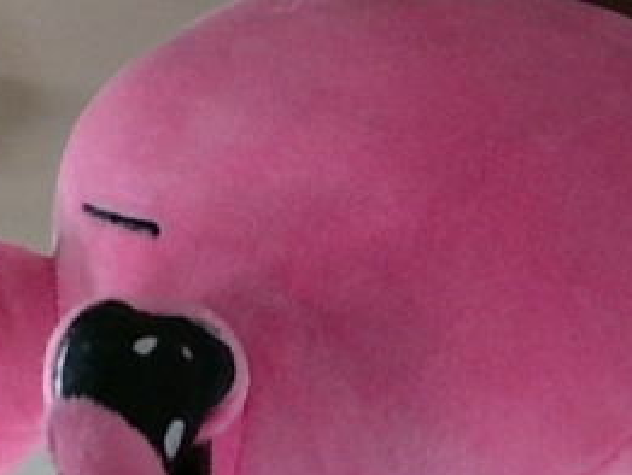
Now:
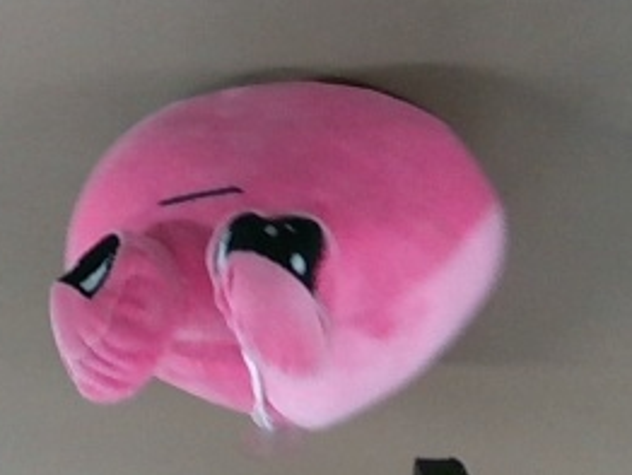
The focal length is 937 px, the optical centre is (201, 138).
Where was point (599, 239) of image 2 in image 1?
out of view
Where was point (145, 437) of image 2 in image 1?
hidden
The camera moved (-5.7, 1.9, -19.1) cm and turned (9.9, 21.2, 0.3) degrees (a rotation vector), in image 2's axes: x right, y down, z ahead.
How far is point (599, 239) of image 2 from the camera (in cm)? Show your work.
Same point in image 1: out of view, so can't triangulate
Depth by eye: about 42.7 cm
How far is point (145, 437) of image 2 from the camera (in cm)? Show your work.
Same point in image 1: hidden, so can't triangulate
Depth by eye: about 56.8 cm
